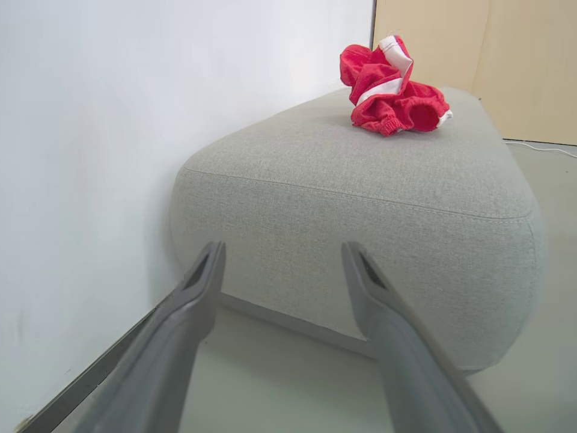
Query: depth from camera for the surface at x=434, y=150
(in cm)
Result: It's roughly 40.2cm from the lens.
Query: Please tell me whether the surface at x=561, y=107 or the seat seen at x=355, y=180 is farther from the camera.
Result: The surface at x=561, y=107.
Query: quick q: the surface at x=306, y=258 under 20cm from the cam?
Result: no
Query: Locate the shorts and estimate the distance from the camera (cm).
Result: x=391, y=90, 44.7cm
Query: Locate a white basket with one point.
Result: I don't see a white basket.
